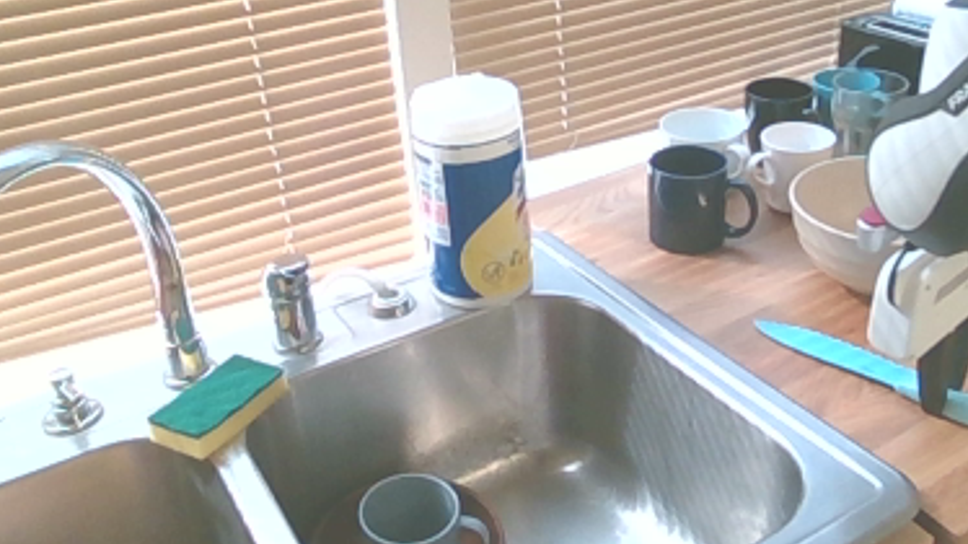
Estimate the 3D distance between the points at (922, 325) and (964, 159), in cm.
20.5
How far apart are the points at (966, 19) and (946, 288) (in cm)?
20.3
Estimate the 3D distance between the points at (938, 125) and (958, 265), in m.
0.203
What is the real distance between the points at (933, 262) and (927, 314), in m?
0.040
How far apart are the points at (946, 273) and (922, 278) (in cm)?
3.2
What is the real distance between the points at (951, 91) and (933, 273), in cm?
19.4
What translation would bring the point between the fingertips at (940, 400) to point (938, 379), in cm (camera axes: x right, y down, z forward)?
-1.8, -2.6, -4.0
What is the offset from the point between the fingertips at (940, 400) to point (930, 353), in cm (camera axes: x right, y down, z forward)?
-2.8, -4.8, -4.8
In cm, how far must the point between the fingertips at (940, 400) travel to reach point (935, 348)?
8.2
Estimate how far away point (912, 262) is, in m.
0.735
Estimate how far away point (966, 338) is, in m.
0.830
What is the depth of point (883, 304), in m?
0.741
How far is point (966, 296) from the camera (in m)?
0.780
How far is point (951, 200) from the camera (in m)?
0.596
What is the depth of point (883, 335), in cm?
74.7
